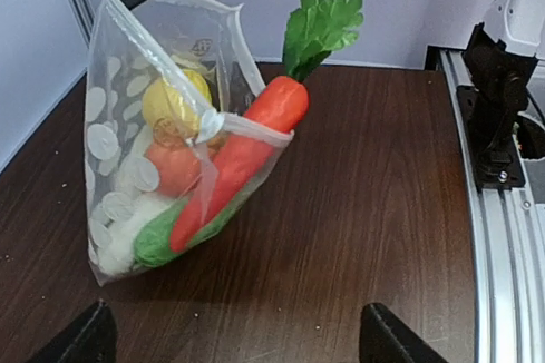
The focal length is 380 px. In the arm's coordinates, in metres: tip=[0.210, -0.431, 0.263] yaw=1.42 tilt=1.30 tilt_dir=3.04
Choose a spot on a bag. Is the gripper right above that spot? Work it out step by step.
Bag: at (135, 131)
Where the gripper would land: below the image
Gap right in the image ≈ -0.087 m
Gap up in the image ≈ 0.170 m
Image right, in the arm's axes = (cos(yaw), sin(yaw)) = (cos(1.42), sin(1.42)) = (0.150, 0.989)
Image up, in the arm's axes = (-sin(yaw), cos(yaw)) = (-0.989, 0.150)
Move = gap right × image right + gap up × image up = -0.087 × (0.150, 0.989) + 0.170 × (-0.989, 0.150) = (-0.181, -0.061) m
New position = tip + move = (0.210, -0.431) + (-0.181, -0.061) = (0.029, -0.492) m
Length of the move = √((-0.181)² + (-0.061)²) = 0.191 m
Lined up (within 0.02 m)? 0.191 ≥ 0.02, so no
